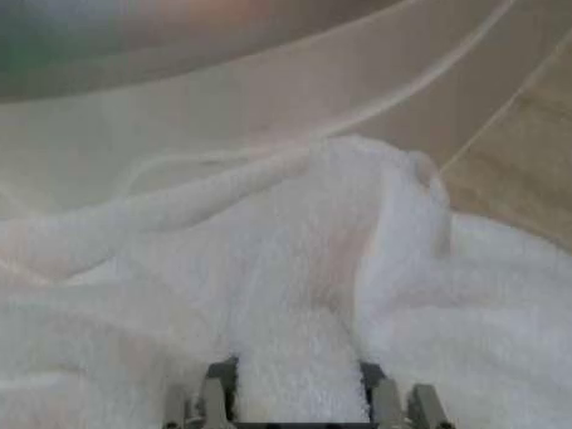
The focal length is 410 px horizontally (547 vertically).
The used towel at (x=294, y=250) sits 241 mm from the camera.
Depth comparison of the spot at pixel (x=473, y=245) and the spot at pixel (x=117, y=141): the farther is the spot at pixel (x=117, y=141).
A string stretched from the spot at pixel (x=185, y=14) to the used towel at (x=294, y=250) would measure 168 mm.
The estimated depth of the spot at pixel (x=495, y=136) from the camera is 486 mm.
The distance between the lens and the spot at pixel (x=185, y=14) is 313 mm.
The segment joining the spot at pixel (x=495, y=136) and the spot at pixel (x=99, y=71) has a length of 423 mm.
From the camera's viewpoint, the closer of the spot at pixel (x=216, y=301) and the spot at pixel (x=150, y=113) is the spot at pixel (x=216, y=301).
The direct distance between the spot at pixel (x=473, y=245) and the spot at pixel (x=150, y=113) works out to 251 mm.
